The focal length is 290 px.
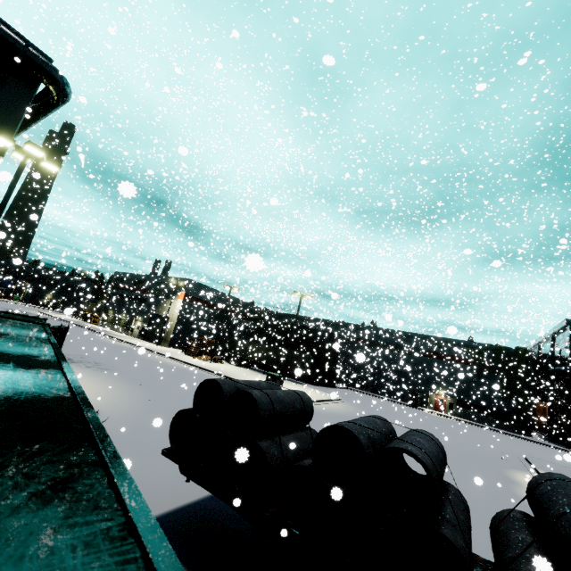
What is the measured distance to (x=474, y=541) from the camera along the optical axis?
8.25 meters

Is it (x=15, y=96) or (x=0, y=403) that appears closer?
(x=0, y=403)

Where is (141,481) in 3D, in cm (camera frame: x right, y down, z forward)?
(-370, 503, 734)

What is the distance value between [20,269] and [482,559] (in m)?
101

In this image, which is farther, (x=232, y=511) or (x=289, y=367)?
(x=289, y=367)

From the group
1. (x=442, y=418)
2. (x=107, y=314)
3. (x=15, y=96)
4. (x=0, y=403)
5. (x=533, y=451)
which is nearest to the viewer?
(x=0, y=403)

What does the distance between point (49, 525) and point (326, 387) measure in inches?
1725

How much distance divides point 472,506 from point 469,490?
6.72 feet

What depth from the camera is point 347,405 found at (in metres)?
28.9

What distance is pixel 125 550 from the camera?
57 cm

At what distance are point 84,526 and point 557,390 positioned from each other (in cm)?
5946

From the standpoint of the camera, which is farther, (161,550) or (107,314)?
(107,314)

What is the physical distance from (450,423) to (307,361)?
18.4 metres

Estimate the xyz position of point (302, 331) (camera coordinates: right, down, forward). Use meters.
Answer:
(2.58, 7.18, 44.62)

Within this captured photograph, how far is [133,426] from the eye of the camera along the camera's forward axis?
10.7 m

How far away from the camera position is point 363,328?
1996 inches

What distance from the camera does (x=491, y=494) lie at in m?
12.5

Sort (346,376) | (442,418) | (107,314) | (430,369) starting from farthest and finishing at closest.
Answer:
1. (107,314)
2. (346,376)
3. (430,369)
4. (442,418)

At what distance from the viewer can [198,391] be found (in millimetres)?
6074

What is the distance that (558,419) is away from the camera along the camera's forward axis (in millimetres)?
39906

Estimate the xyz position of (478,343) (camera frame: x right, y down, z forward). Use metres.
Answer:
(28.06, 8.49, 41.47)

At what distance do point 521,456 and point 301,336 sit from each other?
27.7m

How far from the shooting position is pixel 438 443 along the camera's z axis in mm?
5238
